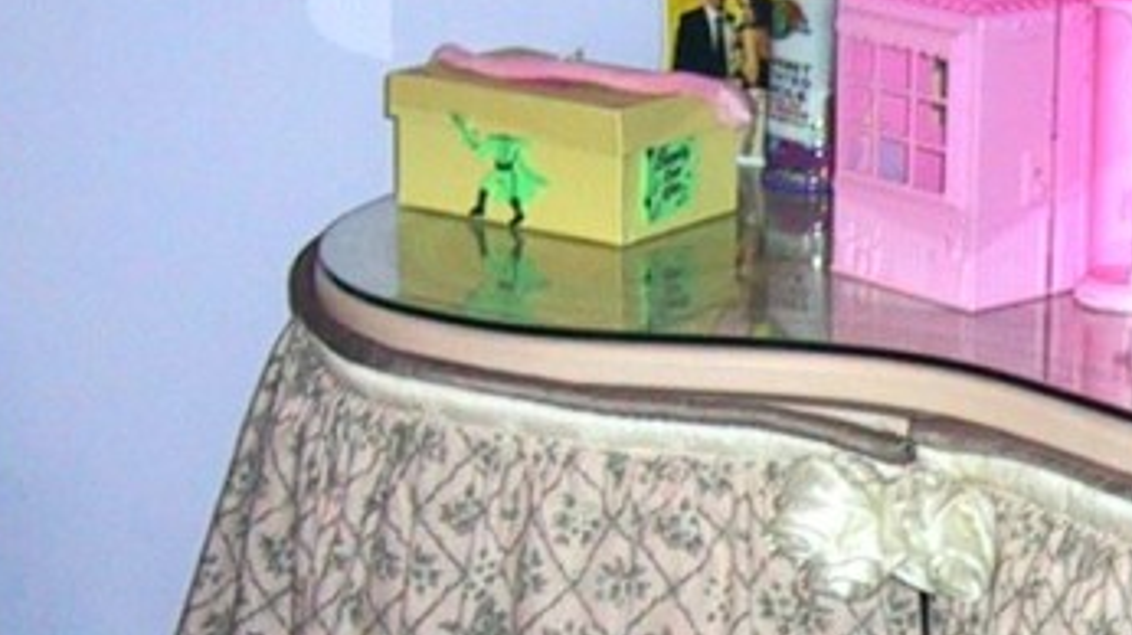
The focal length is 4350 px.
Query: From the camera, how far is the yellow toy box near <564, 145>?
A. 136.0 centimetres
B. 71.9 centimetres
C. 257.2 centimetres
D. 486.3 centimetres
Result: C
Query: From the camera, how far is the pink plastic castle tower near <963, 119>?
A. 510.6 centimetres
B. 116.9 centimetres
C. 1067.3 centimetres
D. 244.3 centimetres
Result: D
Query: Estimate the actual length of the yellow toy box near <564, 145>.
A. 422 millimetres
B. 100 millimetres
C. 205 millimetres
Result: C
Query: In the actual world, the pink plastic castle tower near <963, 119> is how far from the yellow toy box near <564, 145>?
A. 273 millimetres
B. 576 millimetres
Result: A
